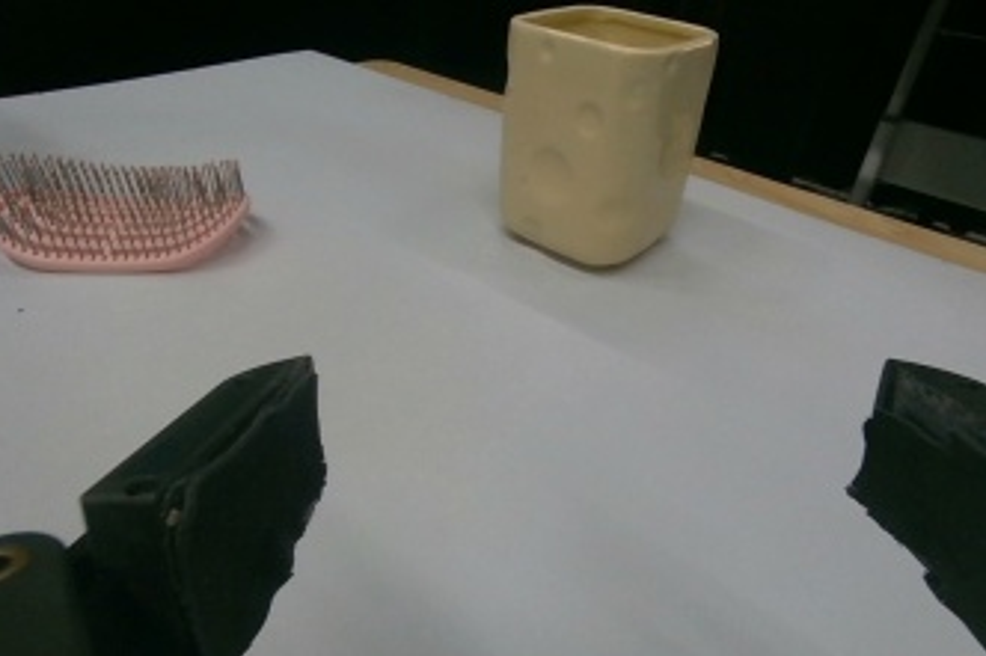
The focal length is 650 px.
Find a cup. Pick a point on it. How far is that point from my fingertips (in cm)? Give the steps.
Where the fingertips would meet: pixel (575, 393), depth ≈ 11.2 cm
Cup: pixel (604, 132), depth ≈ 29.2 cm
Ahead = object depth - fingertip depth = 29.2 - 11.2 = 18.0 cm
Right of the fingertips ≈ 2.7 cm
Down from the fingertips ≈ -10.8 cm
Total distance = √(ahead² + right² + down²) = √(18.0² + 2.7² + (-10.8)²) = 21.2 cm
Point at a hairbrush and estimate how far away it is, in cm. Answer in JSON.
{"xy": [111, 212], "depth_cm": 31.6}
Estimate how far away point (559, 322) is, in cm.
30.2
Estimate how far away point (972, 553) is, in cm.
7.5
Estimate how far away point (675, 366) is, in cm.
28.3
